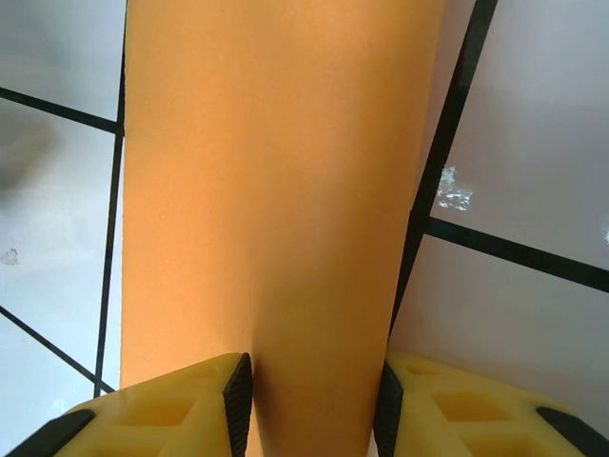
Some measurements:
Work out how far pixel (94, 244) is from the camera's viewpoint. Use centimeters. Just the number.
13.9

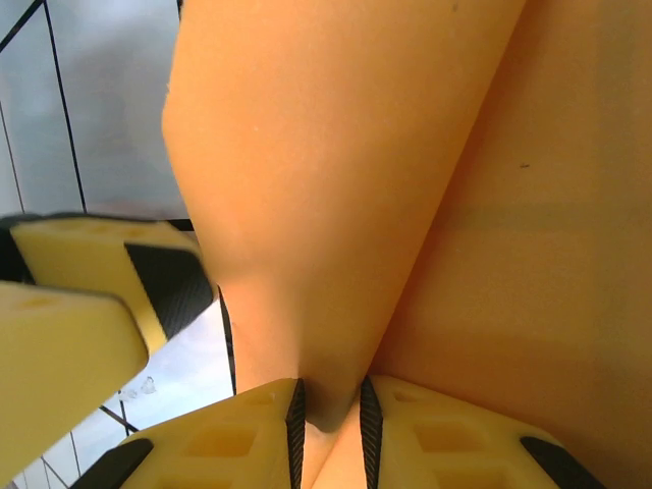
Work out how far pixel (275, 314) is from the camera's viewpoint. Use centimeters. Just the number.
9.7

